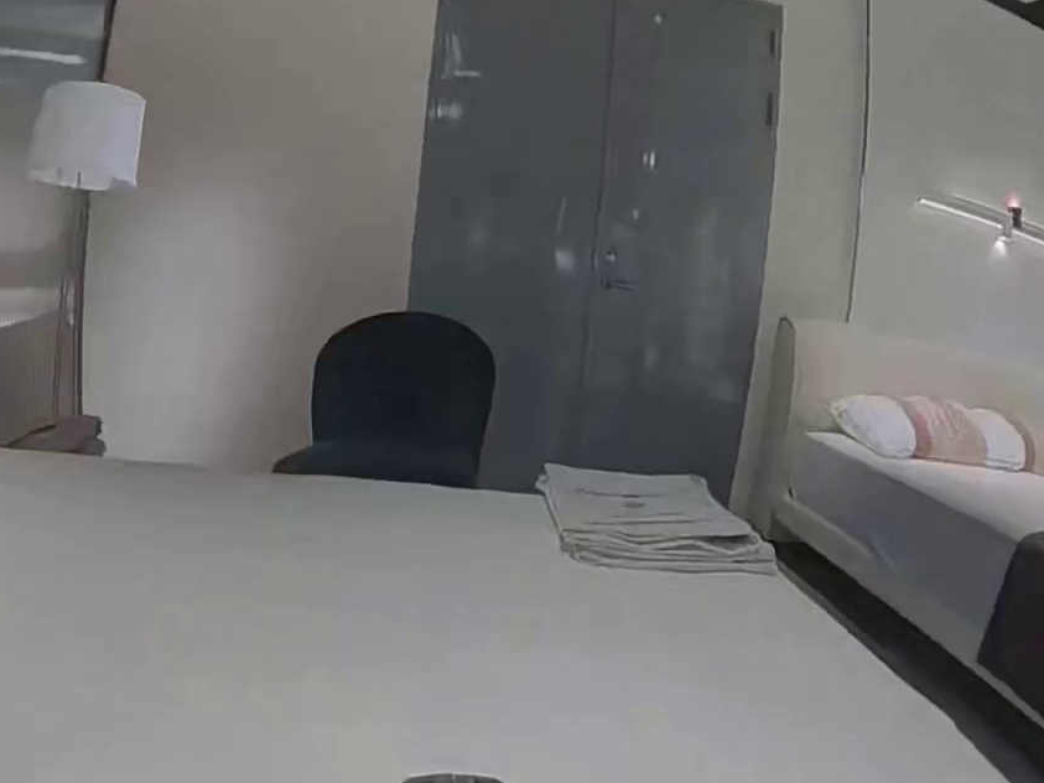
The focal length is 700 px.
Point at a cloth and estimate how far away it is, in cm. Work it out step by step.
Location: (664, 524)
Endpoints: (551, 512), (749, 528)
Apparent span = √((749 - 551)² + (528 - 512)²) = 199 px
Physical span ≈ 29.0 cm
Depth = focal length · physical span / apparent span = 700 · 29.0 / 199 = 102.0 cm
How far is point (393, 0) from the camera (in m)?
2.336
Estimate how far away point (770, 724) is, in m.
0.559
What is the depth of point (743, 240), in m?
2.643
